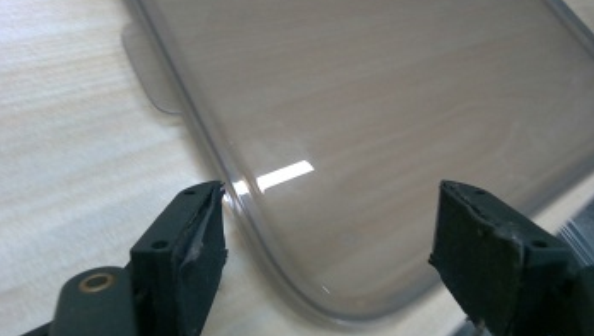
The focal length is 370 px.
pixel <267, 52> camera depth - 16.8 centimeters.
camera depth of the lid @ <383, 103> - 17.8 centimeters.
